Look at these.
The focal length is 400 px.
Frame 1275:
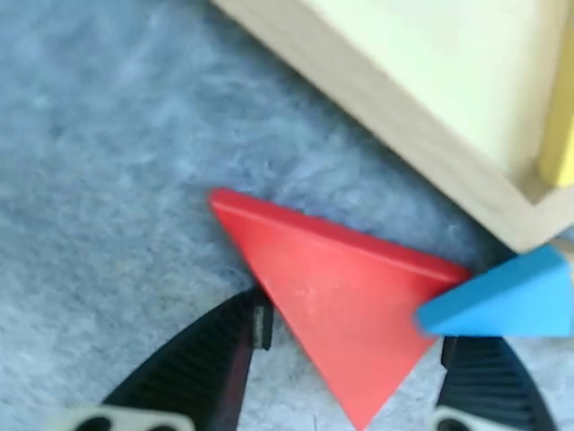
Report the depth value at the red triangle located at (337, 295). About 101 mm.
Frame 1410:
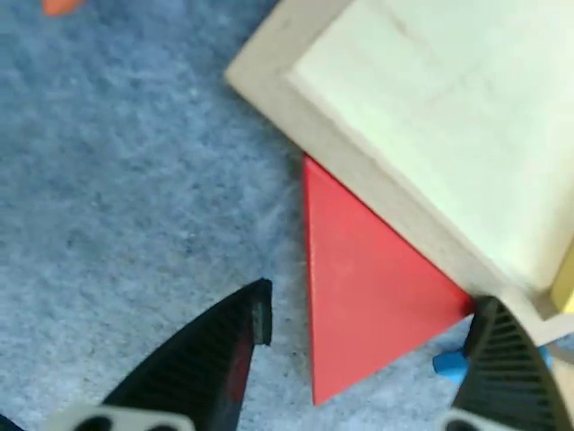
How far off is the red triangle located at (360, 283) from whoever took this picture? Around 106 mm.
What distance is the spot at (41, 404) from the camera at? About 164 mm.
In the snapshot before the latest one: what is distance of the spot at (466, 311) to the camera Around 92 mm.
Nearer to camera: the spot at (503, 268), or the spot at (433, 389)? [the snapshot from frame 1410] The spot at (503, 268) is the nearer one.
